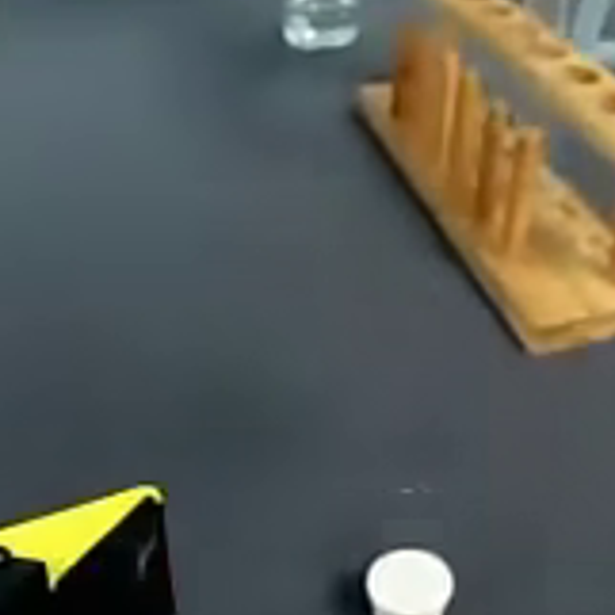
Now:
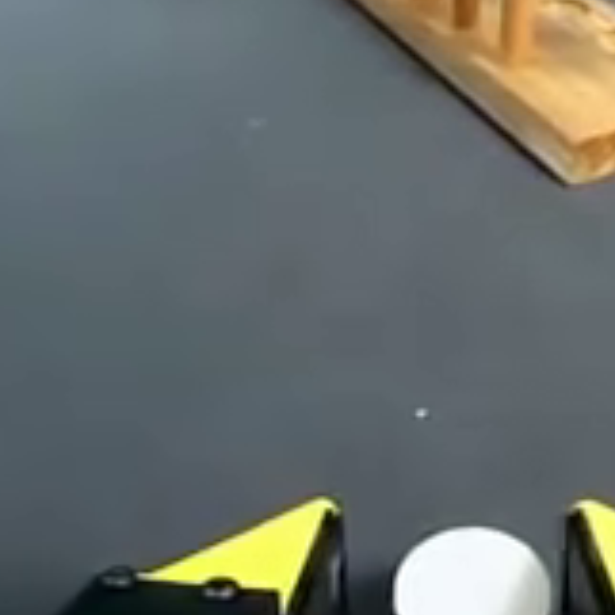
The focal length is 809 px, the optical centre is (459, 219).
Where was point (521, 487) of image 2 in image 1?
[455, 544]
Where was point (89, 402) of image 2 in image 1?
[195, 459]
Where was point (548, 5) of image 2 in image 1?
[548, 209]
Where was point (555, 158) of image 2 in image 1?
[523, 334]
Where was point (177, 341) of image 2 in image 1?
[256, 429]
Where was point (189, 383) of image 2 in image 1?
[261, 456]
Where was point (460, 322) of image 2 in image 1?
[437, 441]
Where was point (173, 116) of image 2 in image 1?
[262, 265]
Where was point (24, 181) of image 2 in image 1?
[151, 298]
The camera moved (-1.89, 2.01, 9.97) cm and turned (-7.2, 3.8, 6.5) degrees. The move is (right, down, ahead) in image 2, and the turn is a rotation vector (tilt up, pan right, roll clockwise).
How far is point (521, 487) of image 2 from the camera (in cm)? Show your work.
In image 1: (455, 544)
Lens distortion: too large to triangulate
Depth by eye: about 14.4 cm
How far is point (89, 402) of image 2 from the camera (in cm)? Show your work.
In image 1: (195, 459)
Lens distortion: too large to triangulate
Depth by eye: about 15.5 cm
